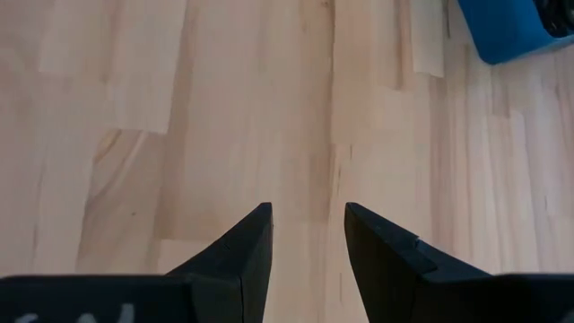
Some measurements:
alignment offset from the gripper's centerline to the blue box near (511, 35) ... 232 mm right, then 75 mm up
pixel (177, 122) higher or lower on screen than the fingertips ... higher
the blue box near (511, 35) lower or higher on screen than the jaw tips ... higher
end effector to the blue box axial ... 242 mm
